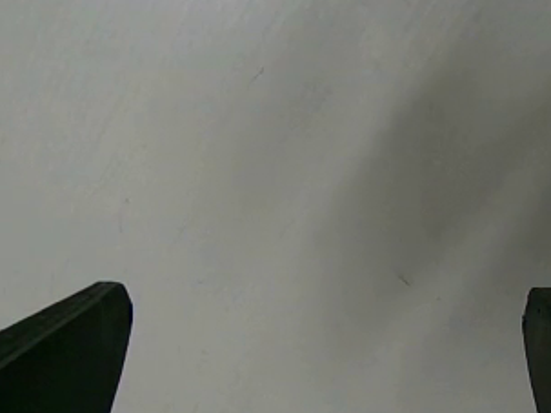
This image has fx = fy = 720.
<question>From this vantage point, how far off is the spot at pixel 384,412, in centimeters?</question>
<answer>~29.3 centimeters.</answer>
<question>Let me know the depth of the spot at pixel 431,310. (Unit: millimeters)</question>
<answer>~268 millimeters.</answer>
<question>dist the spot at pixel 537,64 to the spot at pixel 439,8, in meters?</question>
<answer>~0.036 meters.</answer>
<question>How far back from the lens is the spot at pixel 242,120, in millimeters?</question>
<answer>~256 millimeters.</answer>
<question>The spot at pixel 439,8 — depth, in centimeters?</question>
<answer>~22.5 centimeters.</answer>
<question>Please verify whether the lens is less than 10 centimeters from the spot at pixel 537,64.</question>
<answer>No.</answer>
